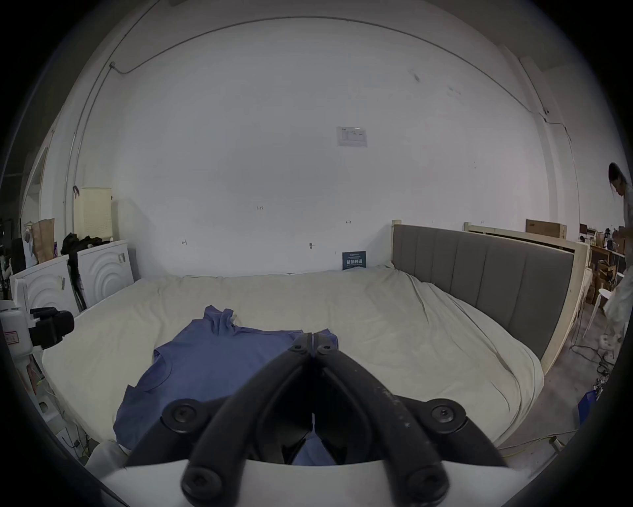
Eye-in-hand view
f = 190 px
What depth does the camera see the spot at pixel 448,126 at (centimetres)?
118.1
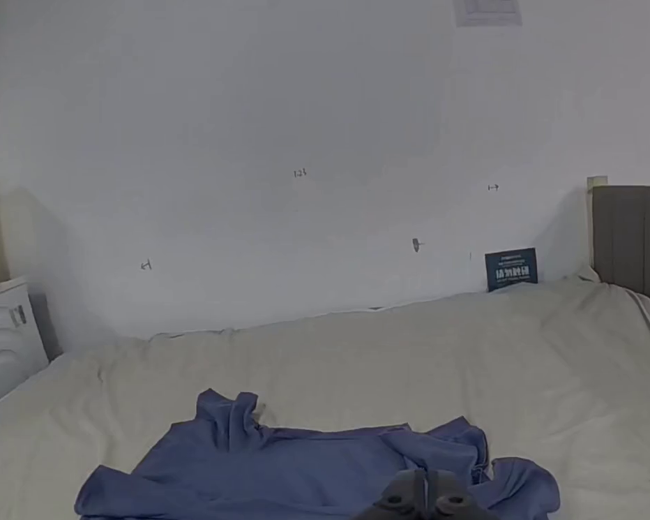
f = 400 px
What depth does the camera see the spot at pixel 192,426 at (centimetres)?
63.4
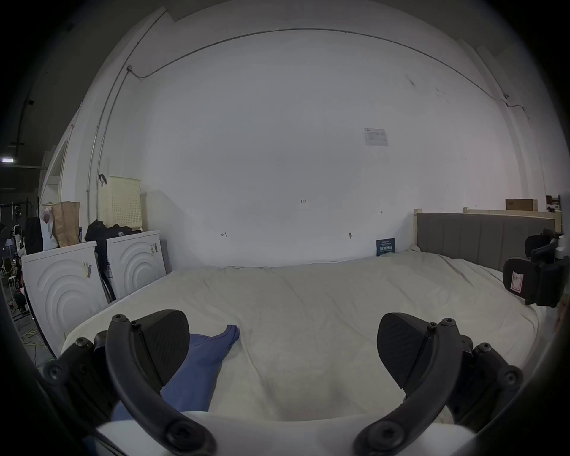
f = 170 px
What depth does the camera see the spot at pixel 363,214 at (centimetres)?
120.3
